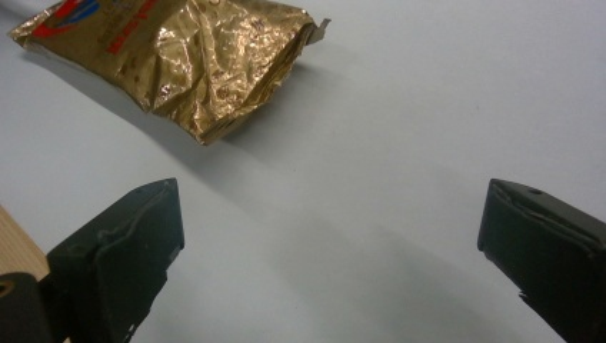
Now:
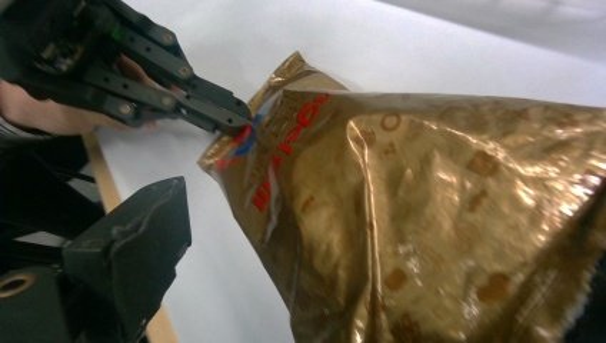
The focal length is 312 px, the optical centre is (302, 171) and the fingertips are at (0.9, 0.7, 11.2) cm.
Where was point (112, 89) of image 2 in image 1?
out of view
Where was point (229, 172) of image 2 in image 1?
[63, 37]
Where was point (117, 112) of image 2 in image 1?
out of view
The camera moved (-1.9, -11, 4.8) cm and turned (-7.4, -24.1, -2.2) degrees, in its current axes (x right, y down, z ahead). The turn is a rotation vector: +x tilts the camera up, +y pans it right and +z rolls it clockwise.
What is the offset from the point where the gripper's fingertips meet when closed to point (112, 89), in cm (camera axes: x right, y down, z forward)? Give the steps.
In image 1: out of view, so can't triangulate
Estimated depth: about 16.6 cm
Right of the camera = (x - centre x) * depth / focal length = (112 - 302) * 16.6 / 312 = -10.1 cm
Down from the camera = (y - centre y) * depth / focal length = (89 - 171) * 16.6 / 312 = -4.4 cm
From the fingertips = (right, down, depth) - fingertips = (-10.1, -4.4, 16.6) - (0.9, 0.7, 11.2) = (-11.0, -5.1, 5.4) cm
Between the fingers? no
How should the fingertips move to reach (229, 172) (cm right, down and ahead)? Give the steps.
In image 1: (63, 37)
Lens distortion: small
Without the rotation = (63, 37) rotated by (7.4, 24.1, 2.2) degrees = (225, 12)
Parallax in y = 12 - 172 = -160 px
Pixels from centre = 12 - 171 = -159 px
Depth = (focal length * move down - pixels from centre * move ahead) / parallax = (312 * (-11) - (-159) * 4.8) / (-160) = (-3432 - (-763.2)) / (-160) = -2668.8 / (-160) = 16.7 cm
Right of the camera = (x - centre x) * depth / focal length = (229 - 302) * 16.7 / 312 = -3.9 cm
Down from the camera = (y - centre y) * depth / focal length = (172 - 171) * 16.7 / 312 = 0.1 cm
From the fingertips = (right, down, depth) - fingertips = (-3.9, 0.1, 16.7) - (0.9, 0.7, 11.2) = (-4.8, -0.6, 5.5) cm
Between the fingers? no
